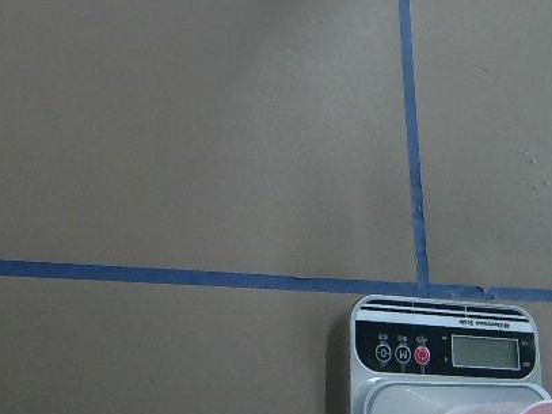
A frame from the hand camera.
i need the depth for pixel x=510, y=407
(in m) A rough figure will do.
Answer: 0.38 meters, roughly.
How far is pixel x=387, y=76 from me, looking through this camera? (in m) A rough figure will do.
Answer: Depth: 0.51 meters.
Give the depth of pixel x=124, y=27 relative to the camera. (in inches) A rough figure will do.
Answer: 18 inches from the camera.
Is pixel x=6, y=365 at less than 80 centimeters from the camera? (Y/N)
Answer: Y
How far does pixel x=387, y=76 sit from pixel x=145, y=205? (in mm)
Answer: That's roughly 224 millimeters.
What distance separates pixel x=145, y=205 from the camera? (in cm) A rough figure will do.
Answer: Depth: 43 centimeters.
